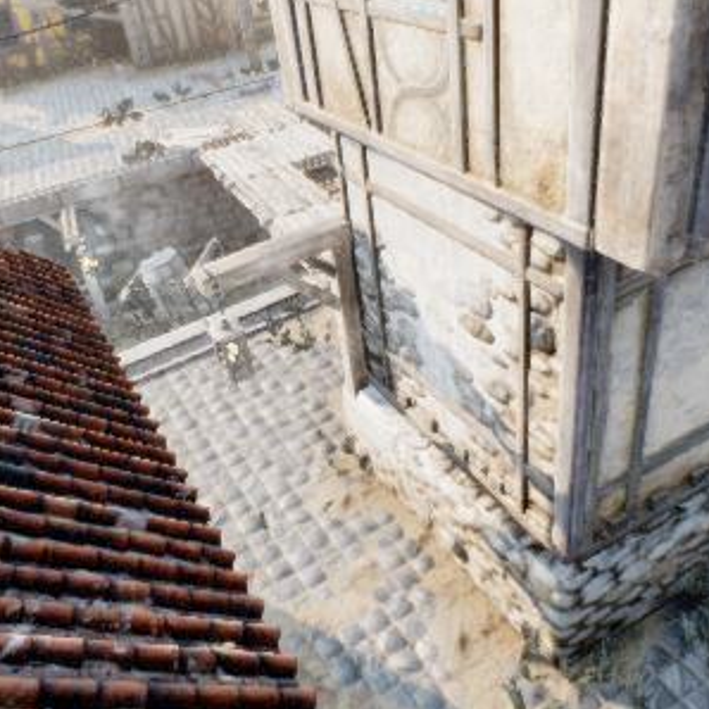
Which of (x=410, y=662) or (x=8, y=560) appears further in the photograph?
(x=410, y=662)

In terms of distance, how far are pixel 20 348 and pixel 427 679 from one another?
437 centimetres

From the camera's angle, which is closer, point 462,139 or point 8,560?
point 8,560

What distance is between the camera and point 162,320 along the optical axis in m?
16.5

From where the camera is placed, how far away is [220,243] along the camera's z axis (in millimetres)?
16702

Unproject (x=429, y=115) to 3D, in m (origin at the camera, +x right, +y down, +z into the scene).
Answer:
(0.47, -1.58, 5.08)

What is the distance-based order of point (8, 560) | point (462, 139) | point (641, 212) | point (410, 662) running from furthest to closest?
point (410, 662), point (462, 139), point (641, 212), point (8, 560)

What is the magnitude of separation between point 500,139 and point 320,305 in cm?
710

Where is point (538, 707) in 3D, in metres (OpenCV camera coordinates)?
(1.44, 2.83, 6.43)

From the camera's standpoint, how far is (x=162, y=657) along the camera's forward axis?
308 centimetres

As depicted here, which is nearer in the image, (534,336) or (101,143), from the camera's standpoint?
(534,336)

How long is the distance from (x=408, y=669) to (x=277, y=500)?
2.41 metres

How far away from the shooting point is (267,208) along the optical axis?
13.8m

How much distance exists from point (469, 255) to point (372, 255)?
149 cm

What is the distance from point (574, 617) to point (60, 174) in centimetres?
1553

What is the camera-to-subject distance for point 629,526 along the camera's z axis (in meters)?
6.41

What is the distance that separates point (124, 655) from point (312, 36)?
481 centimetres

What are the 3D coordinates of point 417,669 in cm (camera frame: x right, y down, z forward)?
(50, 271, 676)

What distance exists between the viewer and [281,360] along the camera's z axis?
1053cm

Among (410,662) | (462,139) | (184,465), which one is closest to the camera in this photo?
(462,139)

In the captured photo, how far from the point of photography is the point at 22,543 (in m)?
3.14

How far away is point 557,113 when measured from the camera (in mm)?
4088

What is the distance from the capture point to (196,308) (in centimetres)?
1605
